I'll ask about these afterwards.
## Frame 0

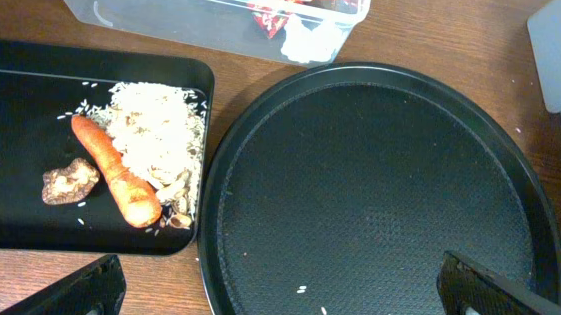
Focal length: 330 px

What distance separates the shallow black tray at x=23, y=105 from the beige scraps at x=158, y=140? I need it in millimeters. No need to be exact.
They're about 141 mm apart.

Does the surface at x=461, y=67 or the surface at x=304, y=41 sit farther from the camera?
The more distant is the surface at x=461, y=67.

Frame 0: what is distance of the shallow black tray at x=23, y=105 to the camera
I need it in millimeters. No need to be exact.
312 mm, roughly.

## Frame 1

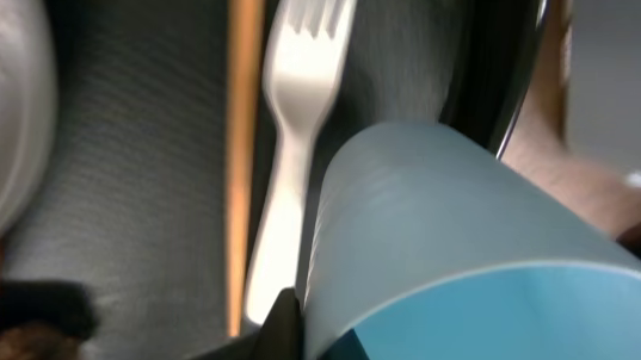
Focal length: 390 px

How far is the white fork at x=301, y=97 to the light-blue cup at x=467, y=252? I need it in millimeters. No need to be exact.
I'd say 90 mm.

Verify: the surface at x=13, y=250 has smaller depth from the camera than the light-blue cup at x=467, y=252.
no

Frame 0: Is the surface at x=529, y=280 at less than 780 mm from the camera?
yes

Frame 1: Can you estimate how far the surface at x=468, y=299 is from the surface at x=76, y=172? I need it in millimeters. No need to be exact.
About 142 mm, straight-line.

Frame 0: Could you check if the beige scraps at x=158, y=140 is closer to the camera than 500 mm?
yes

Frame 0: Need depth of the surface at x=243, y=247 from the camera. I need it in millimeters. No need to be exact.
The depth is 299 mm.

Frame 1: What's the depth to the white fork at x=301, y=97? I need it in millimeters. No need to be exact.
About 139 mm from the camera.

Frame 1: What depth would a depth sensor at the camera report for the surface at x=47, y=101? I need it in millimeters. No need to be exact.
Somewhere near 122 mm.

